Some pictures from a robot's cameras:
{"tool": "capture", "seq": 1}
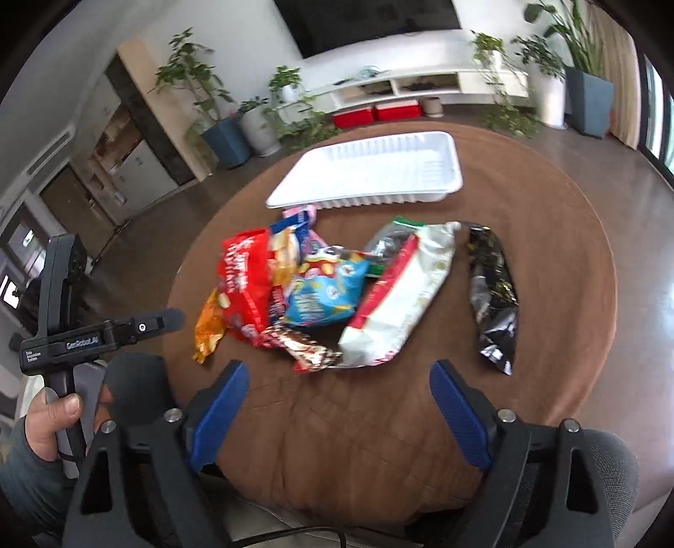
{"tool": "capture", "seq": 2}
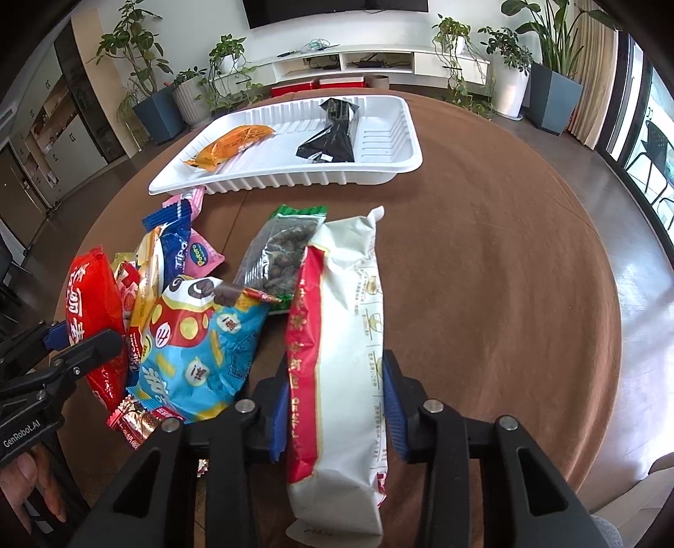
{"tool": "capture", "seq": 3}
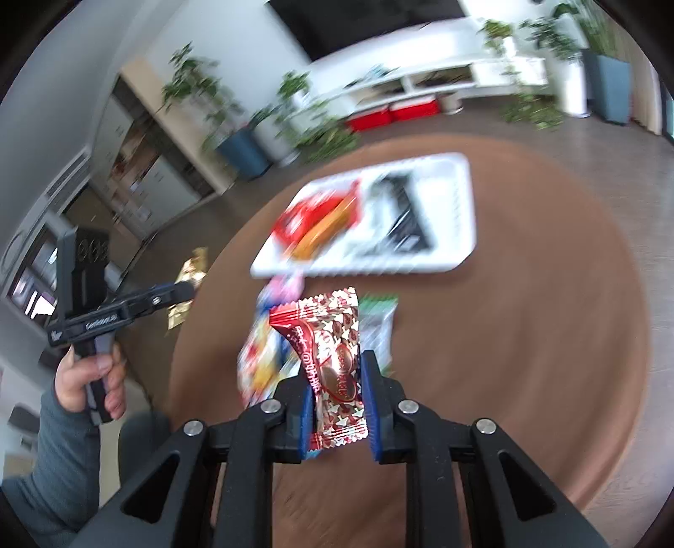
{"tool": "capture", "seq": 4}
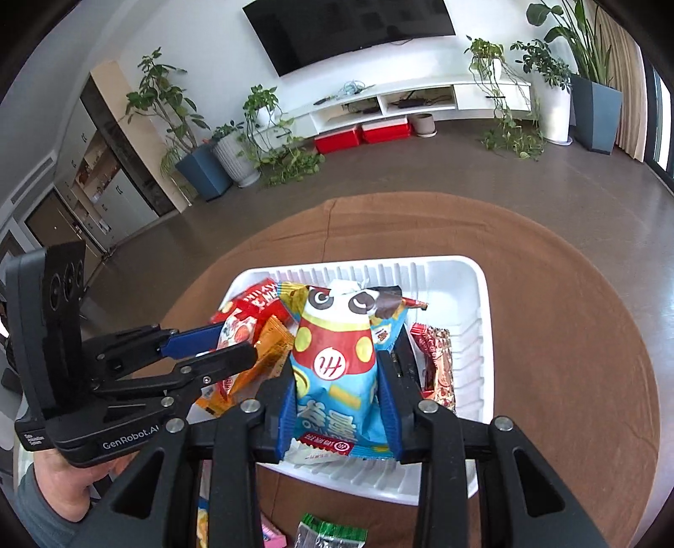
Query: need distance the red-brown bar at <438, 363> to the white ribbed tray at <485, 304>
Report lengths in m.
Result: About 0.060 m.
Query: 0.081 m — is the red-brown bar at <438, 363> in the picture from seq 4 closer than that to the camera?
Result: no
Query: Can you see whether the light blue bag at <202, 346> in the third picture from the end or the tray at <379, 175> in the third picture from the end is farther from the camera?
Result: The tray, I'd say.
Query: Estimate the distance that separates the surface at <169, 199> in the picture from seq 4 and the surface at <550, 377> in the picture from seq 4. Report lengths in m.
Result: It's about 3.247 m.
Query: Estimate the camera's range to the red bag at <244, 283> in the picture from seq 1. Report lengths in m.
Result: Depth: 0.229 m.
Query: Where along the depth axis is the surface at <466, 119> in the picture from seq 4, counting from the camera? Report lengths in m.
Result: Its depth is about 1.564 m.
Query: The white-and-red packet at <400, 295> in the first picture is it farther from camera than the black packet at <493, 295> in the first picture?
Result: yes
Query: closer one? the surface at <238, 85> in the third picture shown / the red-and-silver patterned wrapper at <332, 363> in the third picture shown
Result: The red-and-silver patterned wrapper at <332, 363> in the third picture shown is the nearer one.
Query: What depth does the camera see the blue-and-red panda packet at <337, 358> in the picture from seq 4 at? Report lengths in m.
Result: Somewhere near 0.101 m.
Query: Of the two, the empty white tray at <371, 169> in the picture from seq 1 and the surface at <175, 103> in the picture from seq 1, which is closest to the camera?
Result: The closer one is the empty white tray at <371, 169> in the picture from seq 1.
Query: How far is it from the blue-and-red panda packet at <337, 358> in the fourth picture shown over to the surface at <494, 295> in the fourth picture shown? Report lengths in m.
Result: Looks like 0.179 m.
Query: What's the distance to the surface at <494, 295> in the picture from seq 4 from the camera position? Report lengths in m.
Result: Roughly 0.205 m.
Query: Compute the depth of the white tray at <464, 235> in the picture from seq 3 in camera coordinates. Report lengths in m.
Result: Its depth is about 0.214 m.
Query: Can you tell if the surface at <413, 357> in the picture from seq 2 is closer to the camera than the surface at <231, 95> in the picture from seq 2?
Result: yes
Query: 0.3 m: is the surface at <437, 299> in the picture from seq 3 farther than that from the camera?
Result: no
